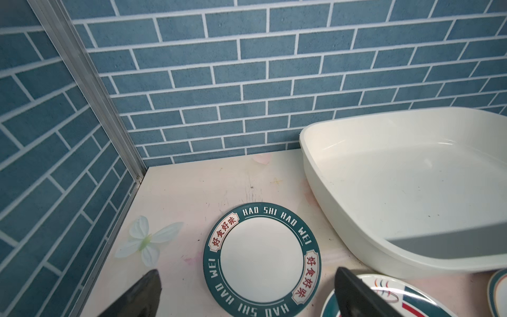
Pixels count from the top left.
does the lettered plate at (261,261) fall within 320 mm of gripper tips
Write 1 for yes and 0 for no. 1
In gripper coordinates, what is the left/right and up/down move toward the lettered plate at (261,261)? right by 27 mm, down by 161 mm
